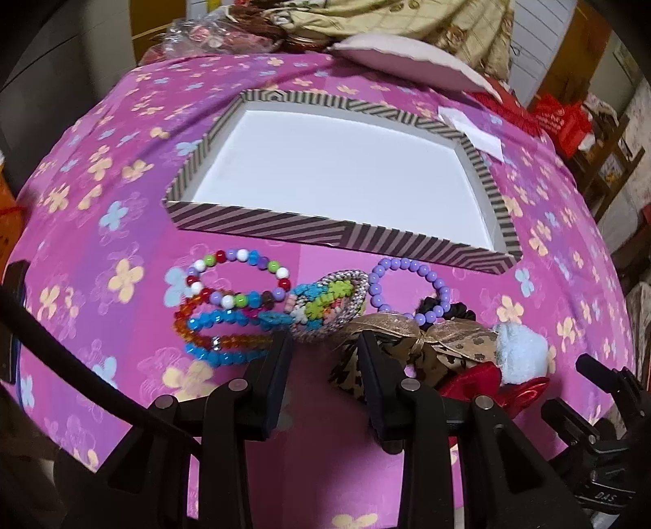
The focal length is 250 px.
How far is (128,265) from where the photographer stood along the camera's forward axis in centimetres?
17.2

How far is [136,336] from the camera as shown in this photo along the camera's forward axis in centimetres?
14.8

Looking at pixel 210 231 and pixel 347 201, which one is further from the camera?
pixel 347 201

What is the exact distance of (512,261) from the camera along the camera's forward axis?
0.642 feet

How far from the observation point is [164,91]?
33.5cm

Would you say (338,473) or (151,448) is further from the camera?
(338,473)

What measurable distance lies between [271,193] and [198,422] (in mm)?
203

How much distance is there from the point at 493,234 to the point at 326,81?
41.0 centimetres

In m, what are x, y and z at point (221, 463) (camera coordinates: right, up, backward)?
(-0.026, -0.047, -0.045)

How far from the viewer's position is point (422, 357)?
0.492 ft

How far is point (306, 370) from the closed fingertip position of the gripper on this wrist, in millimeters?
45

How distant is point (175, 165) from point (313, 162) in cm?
16.2

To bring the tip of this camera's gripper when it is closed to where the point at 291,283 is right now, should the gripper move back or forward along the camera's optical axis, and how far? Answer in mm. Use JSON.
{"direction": "forward", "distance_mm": 58}

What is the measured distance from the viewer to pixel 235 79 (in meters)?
0.36

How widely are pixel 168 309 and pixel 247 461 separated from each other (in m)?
0.12

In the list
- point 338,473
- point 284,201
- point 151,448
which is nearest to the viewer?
point 151,448

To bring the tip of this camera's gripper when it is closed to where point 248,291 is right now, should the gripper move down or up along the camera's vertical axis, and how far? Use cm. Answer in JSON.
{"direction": "up", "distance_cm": 2.1}

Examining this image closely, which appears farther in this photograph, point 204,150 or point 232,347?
point 204,150

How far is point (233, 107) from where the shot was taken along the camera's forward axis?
0.822 ft

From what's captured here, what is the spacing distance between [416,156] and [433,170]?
3.1 cm

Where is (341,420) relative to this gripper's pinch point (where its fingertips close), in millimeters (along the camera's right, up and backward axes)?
(10, -64, -17)

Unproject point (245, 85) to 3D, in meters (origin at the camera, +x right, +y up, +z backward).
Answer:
(-0.130, 0.302, -0.304)

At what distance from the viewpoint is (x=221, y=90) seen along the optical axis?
33.9cm

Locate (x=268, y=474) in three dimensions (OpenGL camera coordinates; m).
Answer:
(-0.038, -0.133, -0.122)

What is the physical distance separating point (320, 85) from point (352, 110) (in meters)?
0.16

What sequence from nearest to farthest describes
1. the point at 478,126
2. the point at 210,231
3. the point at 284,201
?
1. the point at 210,231
2. the point at 284,201
3. the point at 478,126

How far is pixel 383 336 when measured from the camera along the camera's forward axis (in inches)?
5.91
